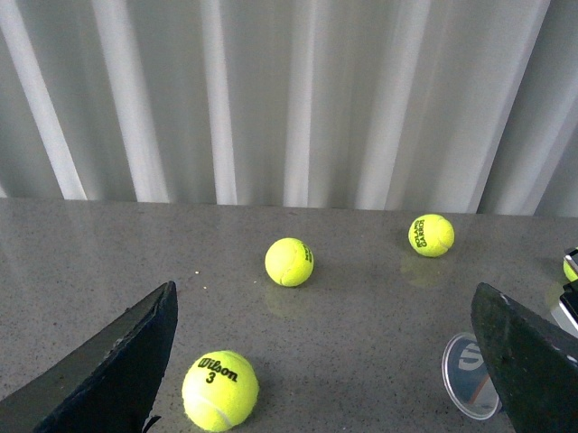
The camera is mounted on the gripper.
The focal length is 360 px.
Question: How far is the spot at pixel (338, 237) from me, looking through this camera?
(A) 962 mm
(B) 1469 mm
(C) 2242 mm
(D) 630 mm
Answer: D

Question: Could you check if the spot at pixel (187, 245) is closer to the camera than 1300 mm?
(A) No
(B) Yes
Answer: B

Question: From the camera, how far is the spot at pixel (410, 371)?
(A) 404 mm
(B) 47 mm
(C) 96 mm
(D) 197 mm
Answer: A

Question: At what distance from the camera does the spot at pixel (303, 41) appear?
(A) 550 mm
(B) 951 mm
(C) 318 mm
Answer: A

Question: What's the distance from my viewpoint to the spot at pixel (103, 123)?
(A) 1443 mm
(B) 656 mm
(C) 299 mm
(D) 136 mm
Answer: B

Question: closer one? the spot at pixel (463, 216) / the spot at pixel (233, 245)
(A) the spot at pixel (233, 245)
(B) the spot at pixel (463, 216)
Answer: A

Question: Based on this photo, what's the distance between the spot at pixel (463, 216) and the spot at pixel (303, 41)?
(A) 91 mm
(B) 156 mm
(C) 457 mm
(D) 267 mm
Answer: C

